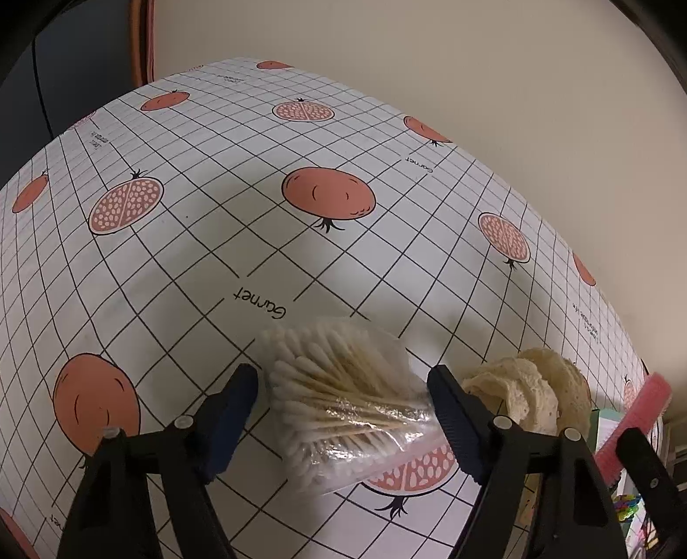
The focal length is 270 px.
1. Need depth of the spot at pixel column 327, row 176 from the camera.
8 inches
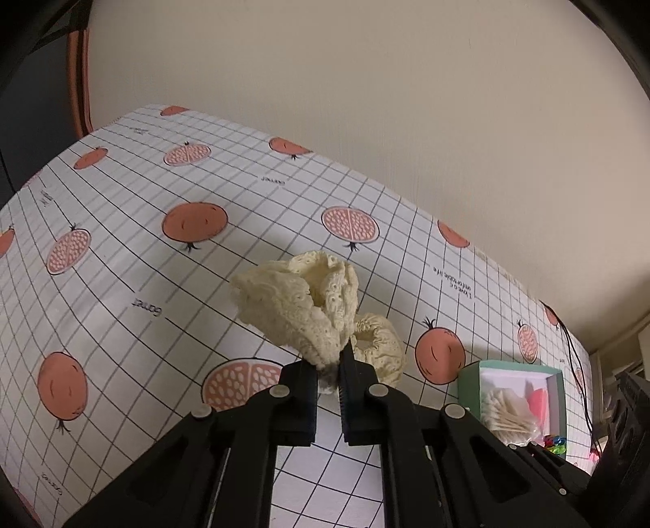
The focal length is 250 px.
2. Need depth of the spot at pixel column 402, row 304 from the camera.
10 inches
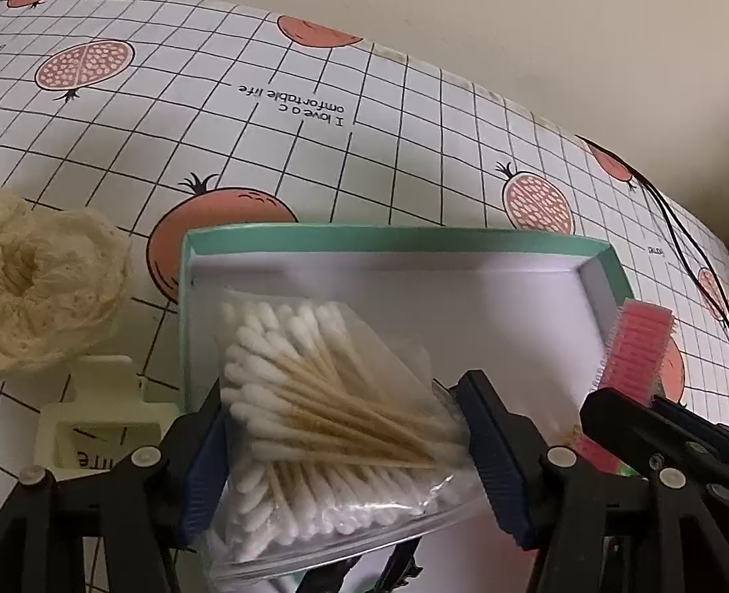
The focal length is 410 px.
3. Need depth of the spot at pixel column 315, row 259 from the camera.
6 inches
